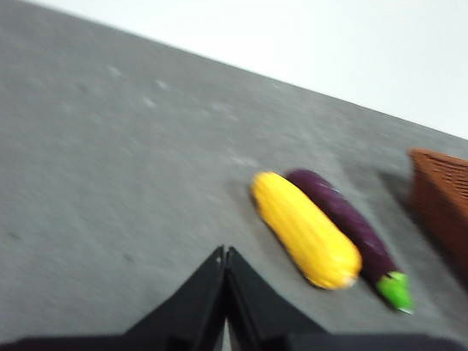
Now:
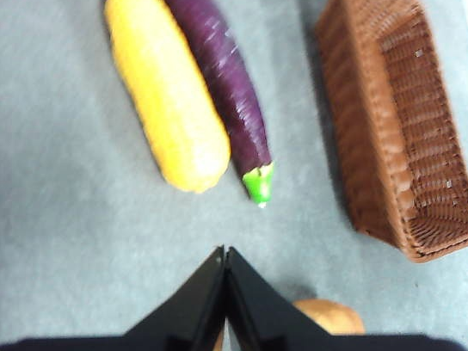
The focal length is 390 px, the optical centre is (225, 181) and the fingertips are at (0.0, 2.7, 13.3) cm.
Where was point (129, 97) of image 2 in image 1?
[274, 233]
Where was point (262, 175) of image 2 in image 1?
[393, 278]
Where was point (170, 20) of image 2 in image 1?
[296, 188]
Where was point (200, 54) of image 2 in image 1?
[320, 203]
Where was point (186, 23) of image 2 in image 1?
[305, 188]
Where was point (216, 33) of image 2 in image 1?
[327, 189]
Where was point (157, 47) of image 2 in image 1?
[290, 196]
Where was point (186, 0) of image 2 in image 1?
[302, 176]
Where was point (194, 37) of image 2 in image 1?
[313, 194]
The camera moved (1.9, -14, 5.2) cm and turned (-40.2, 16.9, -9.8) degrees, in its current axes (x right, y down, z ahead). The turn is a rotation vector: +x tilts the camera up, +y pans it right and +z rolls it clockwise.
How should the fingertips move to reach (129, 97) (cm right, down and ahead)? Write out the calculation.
Same point in image 1: (274, 233)
Lens distortion: small
With the camera's turn undone = (274, 233) rotated by (40.2, -16.9, 9.8) degrees = (168, -72)
Disparity in y = -72 - 97 = -169 px
Pixels from centre = -72 - 181 = -253 px
Depth = (focal length * move down - pixels from centre * move ahead) / disparity = (390 * (-14) - (-253) * 5.2) / (-169) = (-5460 - (-1315.6)) / (-169) = -4144.4 / (-169) = 24.5 cm
Right of the camera = (x - centre x) * depth / focal length = (129 - 225) * 24.5 / 390 = -6.0 cm
Down from the camera = (y - centre y) * depth / focal length = (97 - 181) * 24.5 / 390 = -5.3 cm
Offset = (right, down, depth) - fingertips = (-6.0, -5.3, 24.5) - (0.0, 2.7, 13.3) = (-6.0, -8.0, 11.2) cm
Between the fingers? no
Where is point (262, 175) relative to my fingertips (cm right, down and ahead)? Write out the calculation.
Same point in image 1: (393, 278)
Lens distortion: small
With the camera's turn undone = (393, 278) rotated by (40.2, -16.9, 9.8) degrees = (277, 10)
Disparity in y = 10 - 175 = -165 px
Pixels from centre = 10 - 181 = -171 px
Depth = (focal length * move down - pixels from centre * move ahead) / disparity = (390 * (-14) - (-171) * 5.2) / (-165) = (-5460 - (-889.2)) / (-165) = -4570.8 / (-165) = 27.7 cm
Right of the camera = (x - centre x) * depth / focal length = (262 - 225) * 27.7 / 390 = 2.6 cm
Down from the camera = (y - centre y) * depth / focal length = (175 - 181) * 27.7 / 390 = -0.4 cm
Offset = (right, down, depth) - fingertips = (2.6, -0.4, 27.7) - (0.0, 2.7, 13.3) = (2.6, -3.1, 14.4) cm
Between the fingers? no
